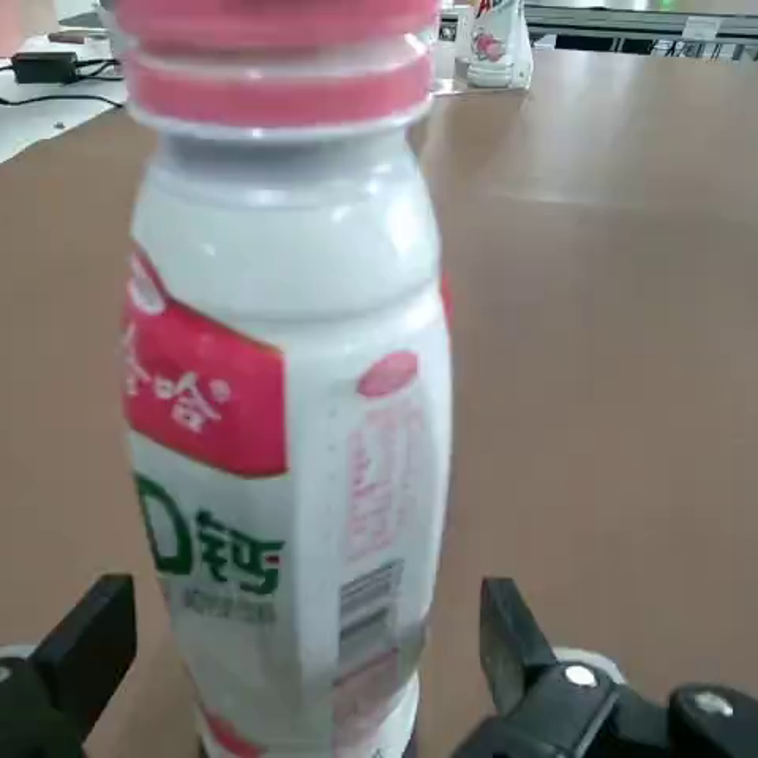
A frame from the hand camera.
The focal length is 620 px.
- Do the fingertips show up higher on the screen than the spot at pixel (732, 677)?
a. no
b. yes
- b
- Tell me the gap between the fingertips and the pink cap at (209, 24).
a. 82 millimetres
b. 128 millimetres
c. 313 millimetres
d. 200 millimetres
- b
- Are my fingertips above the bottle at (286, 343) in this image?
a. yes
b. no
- b
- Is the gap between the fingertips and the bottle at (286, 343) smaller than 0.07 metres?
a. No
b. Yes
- a
